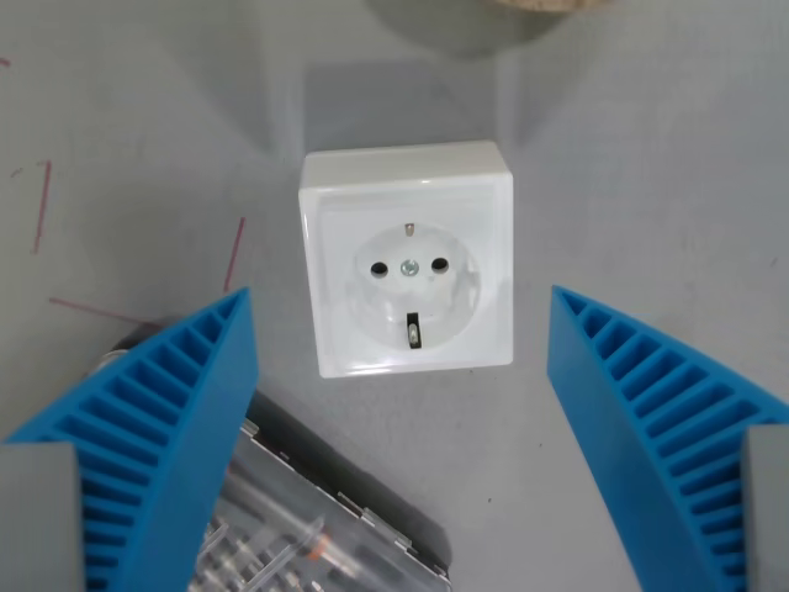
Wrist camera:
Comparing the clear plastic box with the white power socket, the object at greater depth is the clear plastic box.
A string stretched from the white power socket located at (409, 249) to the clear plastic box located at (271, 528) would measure 130 mm.
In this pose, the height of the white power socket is 51 mm.
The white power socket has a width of 60 mm.
